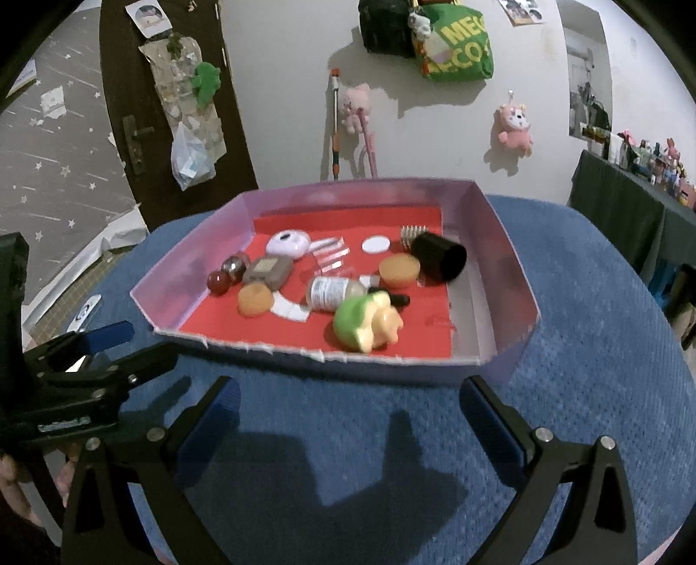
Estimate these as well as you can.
Compare the depth of the spot at pixel (264, 92) and the spot at pixel (184, 425). Which is farther? spot at pixel (264, 92)
Compare the depth of the spot at pixel (511, 123) and the spot at pixel (467, 151). Which is farther? spot at pixel (467, 151)
Compare the depth of the spot at pixel (380, 155) and the spot at pixel (416, 293). Which is farther? spot at pixel (380, 155)
How far does the spot at pixel (440, 307) lie from the point of view of this shot, in millimetres? 209
